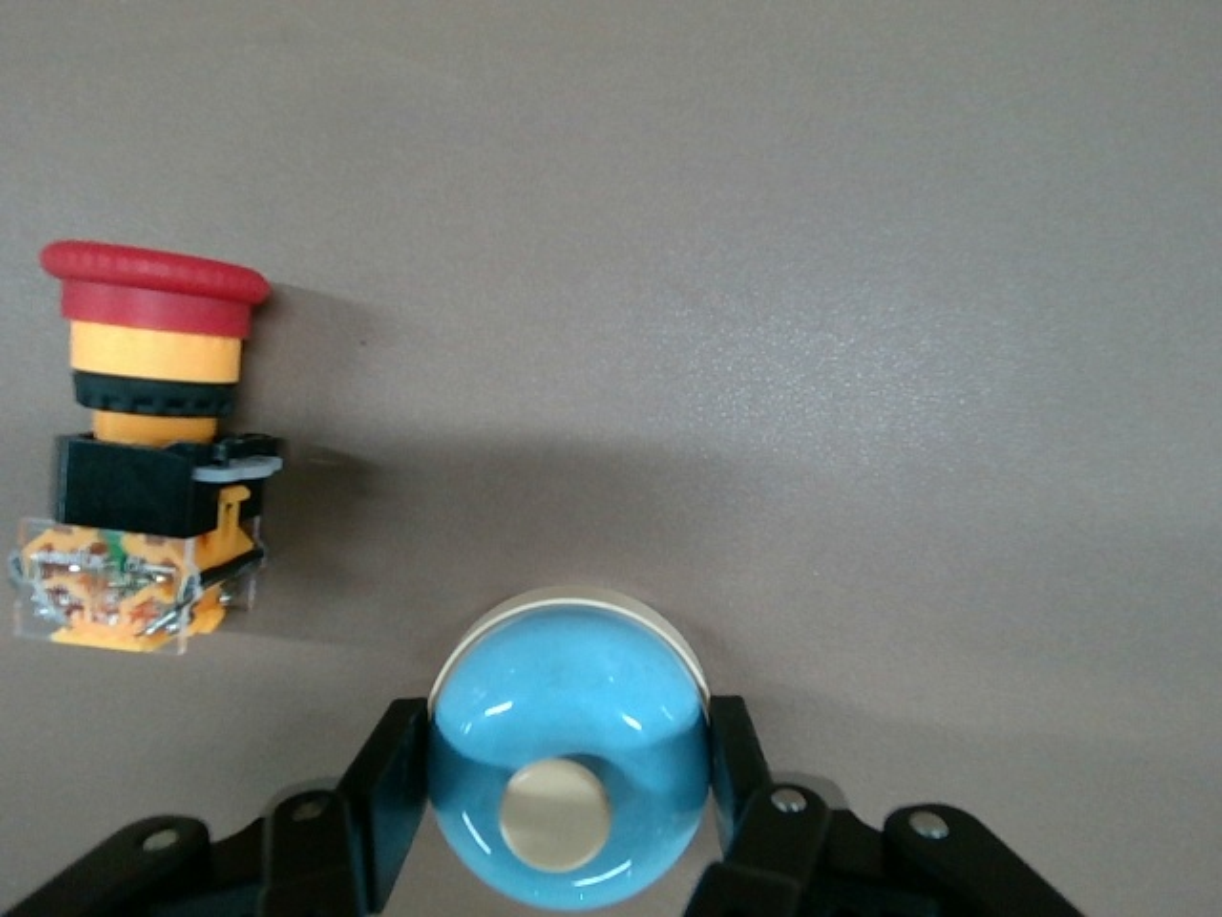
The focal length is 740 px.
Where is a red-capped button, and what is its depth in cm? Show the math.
Position in the image: (117, 285)
Edge pixels: (149, 327), (158, 251)
Apparent size = √((158 − 149)² + (327 − 251)²) = 77 px
True size ≈ 1.4 cm
Distance = focal length × true size / apparent size = 740 × 1.4 / 77 = 13.5 cm
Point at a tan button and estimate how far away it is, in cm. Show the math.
Position in the image: (554, 803)
Edge pixels: (555, 759), (555, 872)
Apparent size = 872 − 759 = 113 px
True size ≈ 1.9 cm
Distance = focal length × true size / apparent size = 740 × 1.9 / 113 = 12.4 cm
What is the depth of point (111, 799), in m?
0.17
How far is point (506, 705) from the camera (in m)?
0.14
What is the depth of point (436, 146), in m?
0.16
